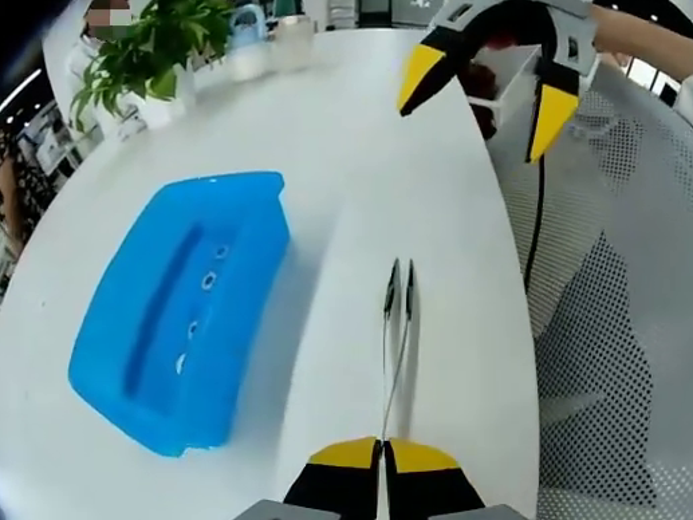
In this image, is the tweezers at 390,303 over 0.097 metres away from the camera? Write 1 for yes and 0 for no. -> 1
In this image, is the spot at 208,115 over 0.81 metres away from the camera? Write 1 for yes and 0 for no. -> 0
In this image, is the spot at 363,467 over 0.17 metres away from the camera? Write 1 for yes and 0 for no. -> 0
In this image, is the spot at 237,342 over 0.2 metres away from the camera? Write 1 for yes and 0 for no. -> 0
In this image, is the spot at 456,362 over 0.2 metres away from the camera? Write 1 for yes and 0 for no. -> 0
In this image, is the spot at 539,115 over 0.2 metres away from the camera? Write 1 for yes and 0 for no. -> 0
